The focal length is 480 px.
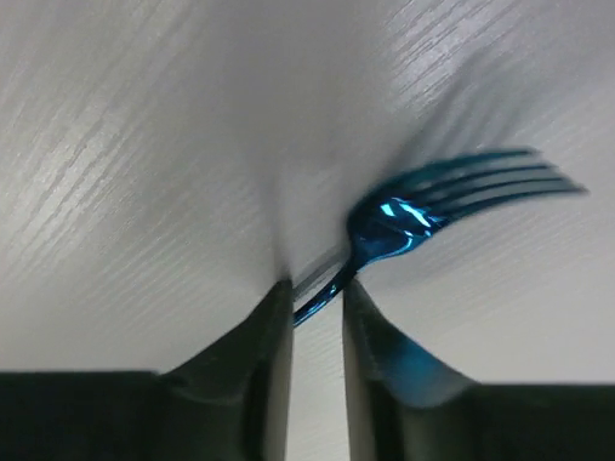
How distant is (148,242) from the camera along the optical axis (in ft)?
0.42

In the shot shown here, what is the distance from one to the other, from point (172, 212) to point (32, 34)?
49 millimetres

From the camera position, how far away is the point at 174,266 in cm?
13.7

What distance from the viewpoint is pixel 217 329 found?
0.531 feet

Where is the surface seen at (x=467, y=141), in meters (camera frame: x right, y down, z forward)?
(0.035, -0.020, 0.104)

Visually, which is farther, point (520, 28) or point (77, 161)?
point (77, 161)

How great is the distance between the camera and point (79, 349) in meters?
0.17

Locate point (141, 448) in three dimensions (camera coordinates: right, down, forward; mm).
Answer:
(-11, 15, 32)

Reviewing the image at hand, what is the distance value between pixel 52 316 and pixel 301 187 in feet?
0.33

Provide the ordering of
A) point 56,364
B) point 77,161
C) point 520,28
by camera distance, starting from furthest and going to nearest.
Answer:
point 56,364 > point 77,161 > point 520,28

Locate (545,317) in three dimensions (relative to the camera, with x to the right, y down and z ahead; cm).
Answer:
(8.0, 2.9, 15.7)

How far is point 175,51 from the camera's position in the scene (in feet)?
0.29

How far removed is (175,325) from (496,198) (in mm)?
109

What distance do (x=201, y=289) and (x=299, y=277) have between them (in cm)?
3.0

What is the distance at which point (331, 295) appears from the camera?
0.15 metres

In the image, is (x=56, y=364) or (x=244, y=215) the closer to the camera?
(x=244, y=215)

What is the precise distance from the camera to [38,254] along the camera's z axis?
13.3 centimetres

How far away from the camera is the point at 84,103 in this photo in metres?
0.10

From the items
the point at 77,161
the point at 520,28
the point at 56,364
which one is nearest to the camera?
the point at 520,28

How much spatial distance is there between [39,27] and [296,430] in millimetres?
205

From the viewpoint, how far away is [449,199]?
0.12 m

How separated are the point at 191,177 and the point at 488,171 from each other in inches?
2.76
